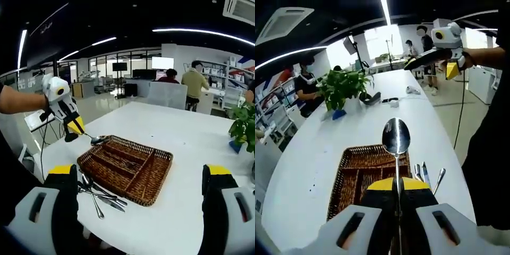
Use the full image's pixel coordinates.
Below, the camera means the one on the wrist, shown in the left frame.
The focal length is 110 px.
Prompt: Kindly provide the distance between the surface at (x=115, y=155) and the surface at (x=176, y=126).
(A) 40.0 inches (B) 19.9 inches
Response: (B) 19.9 inches

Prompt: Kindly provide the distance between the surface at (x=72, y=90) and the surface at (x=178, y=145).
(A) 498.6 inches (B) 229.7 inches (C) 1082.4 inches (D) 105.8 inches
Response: (B) 229.7 inches

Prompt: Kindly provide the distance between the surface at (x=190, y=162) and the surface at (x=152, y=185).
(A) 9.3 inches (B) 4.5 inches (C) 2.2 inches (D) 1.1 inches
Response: (A) 9.3 inches

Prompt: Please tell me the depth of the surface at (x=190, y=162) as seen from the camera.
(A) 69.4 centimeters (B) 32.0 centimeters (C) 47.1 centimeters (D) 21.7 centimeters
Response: (C) 47.1 centimeters

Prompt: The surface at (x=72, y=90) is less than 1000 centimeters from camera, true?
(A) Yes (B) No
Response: (A) Yes

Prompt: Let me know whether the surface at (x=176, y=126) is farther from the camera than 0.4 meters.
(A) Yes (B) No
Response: (A) Yes

